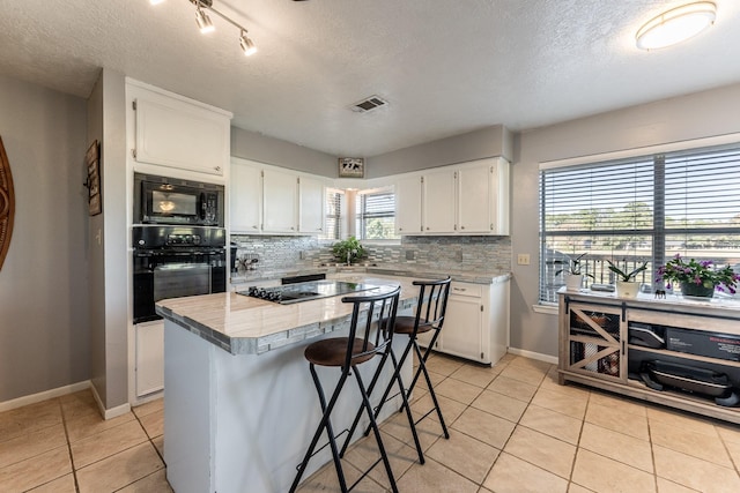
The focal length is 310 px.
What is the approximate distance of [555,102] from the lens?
8.97 feet

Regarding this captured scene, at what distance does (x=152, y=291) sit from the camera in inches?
95.4

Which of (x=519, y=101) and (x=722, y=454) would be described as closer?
(x=722, y=454)

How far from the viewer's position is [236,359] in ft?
4.36

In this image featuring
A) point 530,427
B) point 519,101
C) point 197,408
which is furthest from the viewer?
point 519,101

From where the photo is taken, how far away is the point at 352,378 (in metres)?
1.92

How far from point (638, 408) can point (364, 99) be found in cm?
332

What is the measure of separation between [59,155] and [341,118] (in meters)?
2.41

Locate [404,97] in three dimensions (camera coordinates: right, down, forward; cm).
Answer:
(29, -128, 265)

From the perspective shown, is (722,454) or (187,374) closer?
(187,374)

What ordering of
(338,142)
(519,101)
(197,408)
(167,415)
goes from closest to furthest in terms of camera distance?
(197,408)
(167,415)
(519,101)
(338,142)

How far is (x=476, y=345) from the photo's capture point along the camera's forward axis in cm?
318

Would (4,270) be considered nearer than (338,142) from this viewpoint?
Yes

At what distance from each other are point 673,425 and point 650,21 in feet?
8.58

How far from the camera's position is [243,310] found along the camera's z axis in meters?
1.50

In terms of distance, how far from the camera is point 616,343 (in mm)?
2518

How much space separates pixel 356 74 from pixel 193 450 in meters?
2.46

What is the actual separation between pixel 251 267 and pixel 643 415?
385 cm

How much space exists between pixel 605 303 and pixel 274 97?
328 cm

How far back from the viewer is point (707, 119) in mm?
2537

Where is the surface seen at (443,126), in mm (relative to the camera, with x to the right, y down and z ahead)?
(783, -1283, 3301)

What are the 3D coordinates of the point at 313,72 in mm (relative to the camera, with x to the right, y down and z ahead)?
(-407, -1268, 2248)

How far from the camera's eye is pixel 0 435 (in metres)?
2.02
